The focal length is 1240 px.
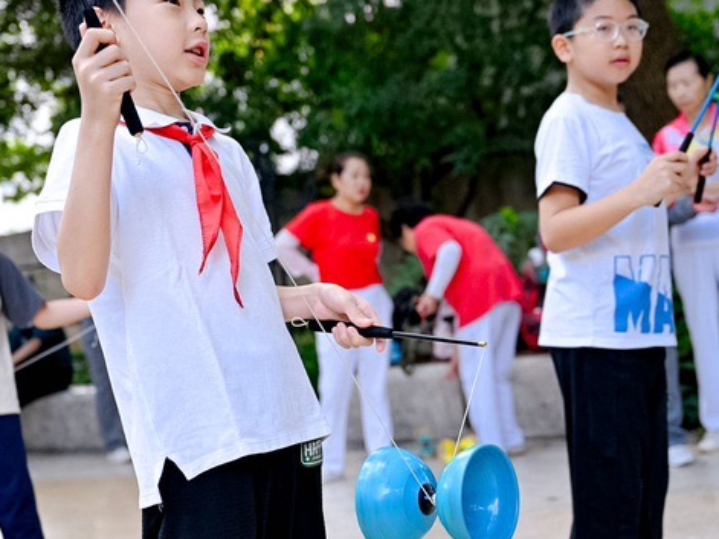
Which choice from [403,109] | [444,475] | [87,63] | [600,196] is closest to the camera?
[87,63]

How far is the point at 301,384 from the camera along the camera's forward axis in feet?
7.63

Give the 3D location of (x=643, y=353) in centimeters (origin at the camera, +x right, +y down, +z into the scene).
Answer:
(72, 22, 321)

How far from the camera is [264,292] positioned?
234cm

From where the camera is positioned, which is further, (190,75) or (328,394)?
(328,394)

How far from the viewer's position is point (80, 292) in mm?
2128

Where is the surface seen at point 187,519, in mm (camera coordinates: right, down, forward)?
(-301, 438, 2133)

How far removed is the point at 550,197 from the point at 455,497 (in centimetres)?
107

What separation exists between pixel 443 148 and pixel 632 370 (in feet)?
23.7

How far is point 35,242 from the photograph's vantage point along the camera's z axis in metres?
2.26

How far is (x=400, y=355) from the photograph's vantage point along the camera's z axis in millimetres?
8043

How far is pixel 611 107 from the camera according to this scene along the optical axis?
3420mm

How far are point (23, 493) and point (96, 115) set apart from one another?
7.69ft

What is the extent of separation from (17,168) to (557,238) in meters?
11.9

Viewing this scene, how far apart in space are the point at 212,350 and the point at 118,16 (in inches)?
26.4

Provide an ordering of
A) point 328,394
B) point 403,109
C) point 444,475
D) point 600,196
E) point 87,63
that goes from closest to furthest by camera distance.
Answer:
1. point 87,63
2. point 444,475
3. point 600,196
4. point 328,394
5. point 403,109

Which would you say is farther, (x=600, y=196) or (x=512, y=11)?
(x=512, y=11)

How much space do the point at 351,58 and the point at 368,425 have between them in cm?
397

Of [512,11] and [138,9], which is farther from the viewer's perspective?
[512,11]

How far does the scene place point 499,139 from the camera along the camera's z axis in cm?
989

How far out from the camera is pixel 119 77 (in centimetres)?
201

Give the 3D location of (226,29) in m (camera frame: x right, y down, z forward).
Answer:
(-1.22, -2.19, 11.31)

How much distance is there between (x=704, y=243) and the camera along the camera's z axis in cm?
633
